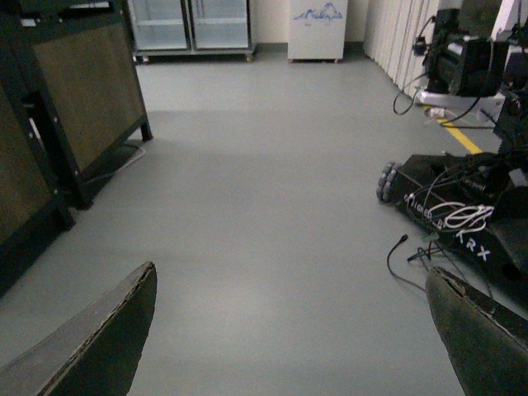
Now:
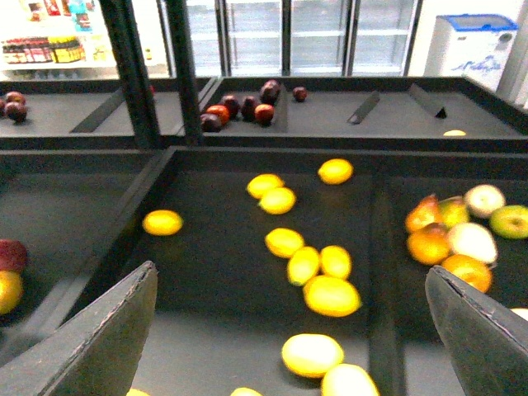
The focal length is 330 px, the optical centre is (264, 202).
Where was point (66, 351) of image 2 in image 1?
on the gripper
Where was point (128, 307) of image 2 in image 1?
on the gripper
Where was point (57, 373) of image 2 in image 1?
on the gripper
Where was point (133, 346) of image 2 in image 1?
on the gripper
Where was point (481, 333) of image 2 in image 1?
on the gripper
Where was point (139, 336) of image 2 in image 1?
on the gripper
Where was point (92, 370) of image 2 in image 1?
on the gripper
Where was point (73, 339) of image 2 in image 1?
on the gripper
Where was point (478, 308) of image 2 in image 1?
on the gripper
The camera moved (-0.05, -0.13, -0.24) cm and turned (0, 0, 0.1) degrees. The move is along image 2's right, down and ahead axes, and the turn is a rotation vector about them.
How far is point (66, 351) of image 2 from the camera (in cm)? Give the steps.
In image 1: it moves with the camera, so can't triangulate
Depth ≈ 6.4 cm
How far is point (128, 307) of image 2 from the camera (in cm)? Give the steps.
In image 1: it moves with the camera, so can't triangulate
Depth ≈ 8.0 cm
